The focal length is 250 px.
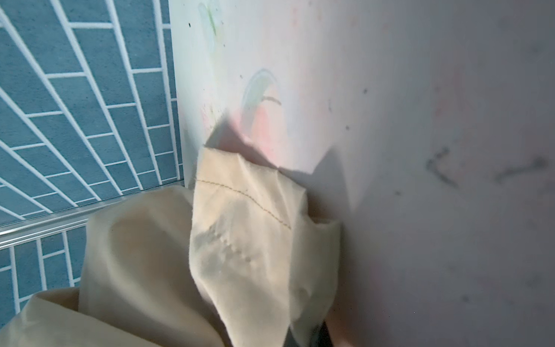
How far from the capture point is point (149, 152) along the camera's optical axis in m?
0.507

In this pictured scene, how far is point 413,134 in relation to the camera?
5.0 centimetres

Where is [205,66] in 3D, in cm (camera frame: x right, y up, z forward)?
(-5.0, 7.1, 18.7)

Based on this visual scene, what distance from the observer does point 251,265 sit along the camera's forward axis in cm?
12.6

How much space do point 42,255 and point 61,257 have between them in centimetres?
3.3

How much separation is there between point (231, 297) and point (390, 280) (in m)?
0.090

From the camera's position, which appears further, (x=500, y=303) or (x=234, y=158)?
(x=234, y=158)

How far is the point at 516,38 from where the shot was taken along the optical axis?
3.3 centimetres

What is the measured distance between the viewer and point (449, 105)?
43 millimetres

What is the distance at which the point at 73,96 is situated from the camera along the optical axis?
1.127 ft

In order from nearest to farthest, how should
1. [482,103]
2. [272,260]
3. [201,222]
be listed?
1. [482,103]
2. [272,260]
3. [201,222]

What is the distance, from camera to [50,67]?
0.303m

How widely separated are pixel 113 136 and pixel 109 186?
0.568ft

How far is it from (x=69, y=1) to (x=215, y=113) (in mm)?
192

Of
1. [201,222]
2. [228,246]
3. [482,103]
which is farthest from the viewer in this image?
[201,222]

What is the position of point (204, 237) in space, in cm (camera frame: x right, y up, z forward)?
(-4.4, -3.7, 16.0)

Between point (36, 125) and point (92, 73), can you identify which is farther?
point (36, 125)

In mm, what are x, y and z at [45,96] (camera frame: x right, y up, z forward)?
(-270, 85, 330)

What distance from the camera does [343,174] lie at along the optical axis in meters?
0.073

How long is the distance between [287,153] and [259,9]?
5.2 centimetres

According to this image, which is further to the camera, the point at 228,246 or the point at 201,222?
the point at 201,222

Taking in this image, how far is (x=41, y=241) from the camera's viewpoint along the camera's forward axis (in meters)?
0.573

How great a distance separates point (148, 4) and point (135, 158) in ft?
0.992
